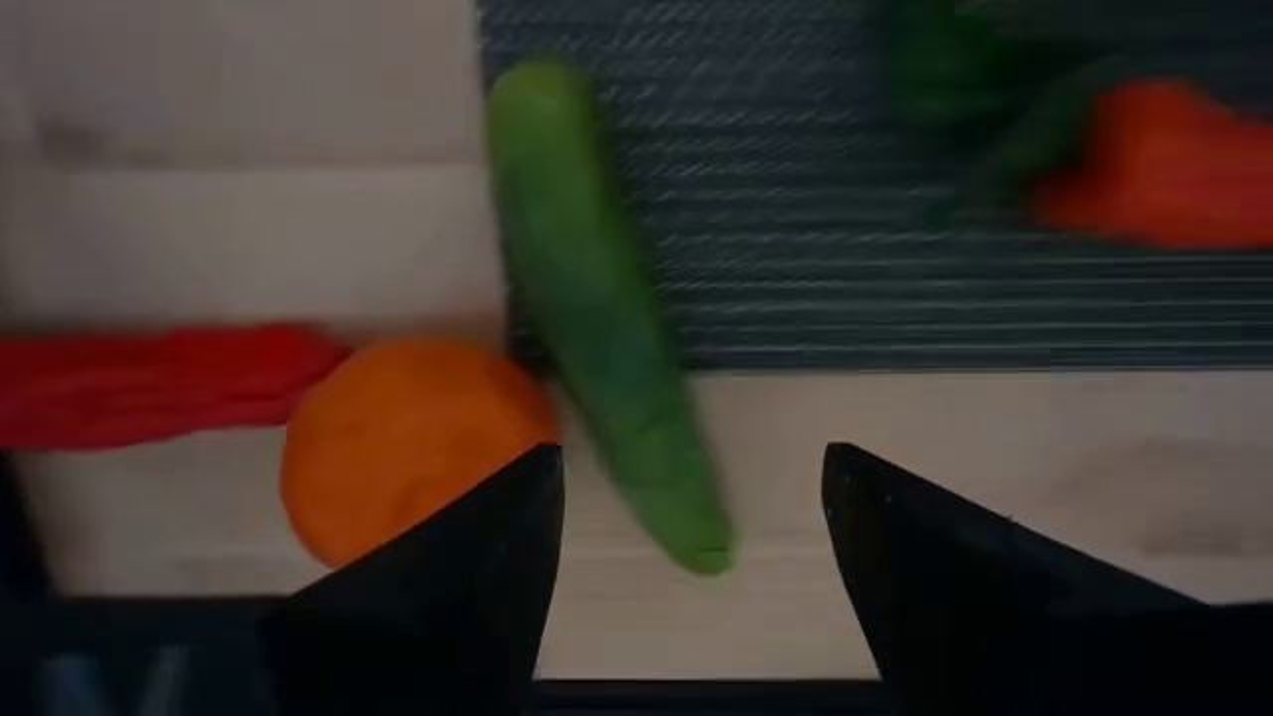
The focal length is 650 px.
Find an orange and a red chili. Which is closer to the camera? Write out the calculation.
Orange: pixel (398, 438), depth ~ 16.5 cm
Red chili: pixel (138, 378), depth ~ 18.9 cm
Comparison: 16.5 < 18.9
Closer: orange
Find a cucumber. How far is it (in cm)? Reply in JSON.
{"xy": [595, 317], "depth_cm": 17.8}
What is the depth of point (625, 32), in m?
0.182
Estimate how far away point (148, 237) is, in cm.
20.6
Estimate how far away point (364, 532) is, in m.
0.164
